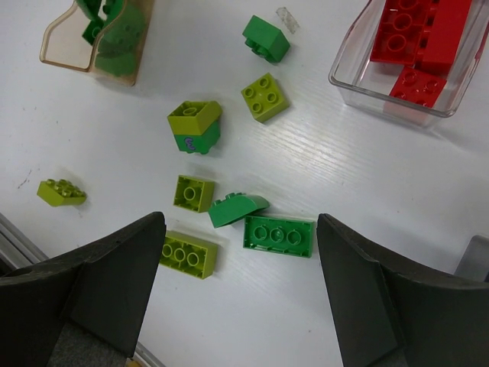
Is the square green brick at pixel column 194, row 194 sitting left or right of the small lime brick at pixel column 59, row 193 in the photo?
right

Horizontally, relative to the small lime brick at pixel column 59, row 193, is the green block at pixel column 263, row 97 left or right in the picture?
right

